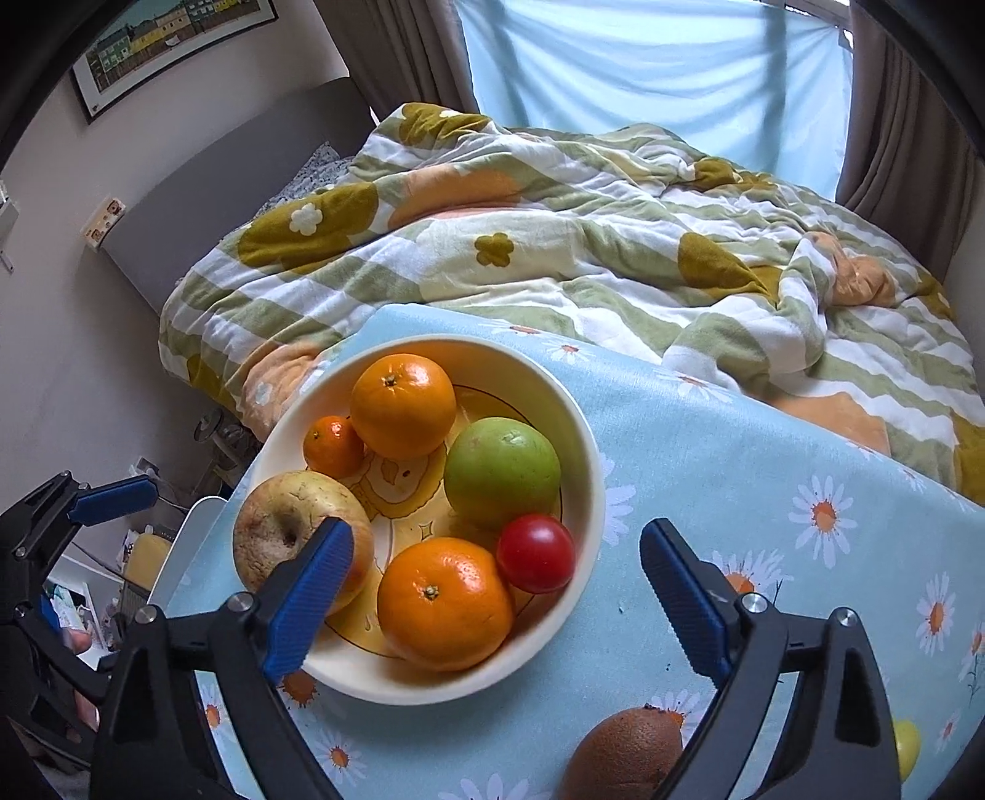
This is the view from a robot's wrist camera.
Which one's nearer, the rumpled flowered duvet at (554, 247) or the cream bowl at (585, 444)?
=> the cream bowl
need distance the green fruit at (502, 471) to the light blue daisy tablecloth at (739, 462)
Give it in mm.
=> 137 millimeters
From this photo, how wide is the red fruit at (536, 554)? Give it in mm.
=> 31 millimeters
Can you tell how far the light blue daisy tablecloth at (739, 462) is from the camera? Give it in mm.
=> 178 millimeters
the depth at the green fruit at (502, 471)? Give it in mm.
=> 151 millimeters
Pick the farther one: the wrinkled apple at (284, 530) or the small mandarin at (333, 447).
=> the small mandarin
